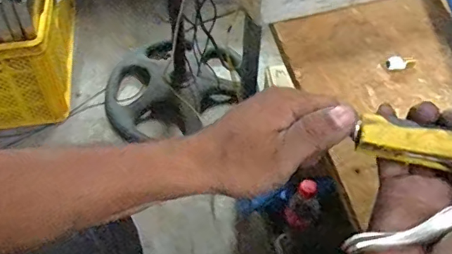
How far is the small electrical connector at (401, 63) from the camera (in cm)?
45.7
